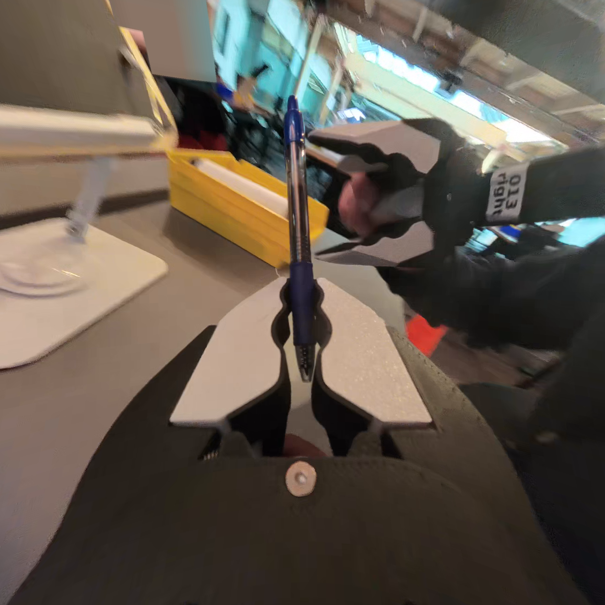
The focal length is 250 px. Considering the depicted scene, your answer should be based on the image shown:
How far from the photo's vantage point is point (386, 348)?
84 mm

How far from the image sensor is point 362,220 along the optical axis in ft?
0.787

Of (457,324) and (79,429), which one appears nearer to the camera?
(79,429)

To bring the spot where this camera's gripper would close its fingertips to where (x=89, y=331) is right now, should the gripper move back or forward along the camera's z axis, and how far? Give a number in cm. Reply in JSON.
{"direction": "forward", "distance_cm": 12.2}

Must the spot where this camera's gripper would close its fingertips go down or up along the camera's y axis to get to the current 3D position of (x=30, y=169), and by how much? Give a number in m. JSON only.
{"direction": "up", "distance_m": 0.218}

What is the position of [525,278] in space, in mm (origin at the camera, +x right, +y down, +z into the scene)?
(300, -33, 342)

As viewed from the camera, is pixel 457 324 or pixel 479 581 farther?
pixel 457 324

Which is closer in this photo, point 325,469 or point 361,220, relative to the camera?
point 325,469

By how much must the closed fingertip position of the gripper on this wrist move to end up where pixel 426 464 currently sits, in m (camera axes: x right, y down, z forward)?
(0.026, 0.045, -0.088)

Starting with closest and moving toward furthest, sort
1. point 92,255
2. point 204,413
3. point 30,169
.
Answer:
point 204,413 < point 92,255 < point 30,169

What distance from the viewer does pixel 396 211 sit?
0.217m

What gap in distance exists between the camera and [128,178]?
55.1cm

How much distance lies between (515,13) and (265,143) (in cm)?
316.5

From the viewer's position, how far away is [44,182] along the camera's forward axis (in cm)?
42.1

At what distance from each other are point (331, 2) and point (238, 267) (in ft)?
22.062

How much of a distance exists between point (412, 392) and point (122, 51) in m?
0.429

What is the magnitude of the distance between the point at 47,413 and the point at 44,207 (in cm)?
33.9

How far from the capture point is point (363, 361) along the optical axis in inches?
3.11

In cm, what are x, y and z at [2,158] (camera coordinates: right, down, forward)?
(-21.0, -10.1, 17.7)

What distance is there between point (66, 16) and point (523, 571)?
43.0 cm

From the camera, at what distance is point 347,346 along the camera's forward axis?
0.278 feet

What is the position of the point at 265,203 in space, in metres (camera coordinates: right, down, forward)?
(-0.073, -0.196, 0.503)

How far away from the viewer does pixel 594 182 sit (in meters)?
0.143

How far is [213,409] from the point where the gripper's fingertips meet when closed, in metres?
0.089

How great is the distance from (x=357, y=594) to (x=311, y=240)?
1.868 ft

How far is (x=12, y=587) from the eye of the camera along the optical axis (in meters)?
0.139

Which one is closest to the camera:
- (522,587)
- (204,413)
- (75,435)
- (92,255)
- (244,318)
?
(522,587)
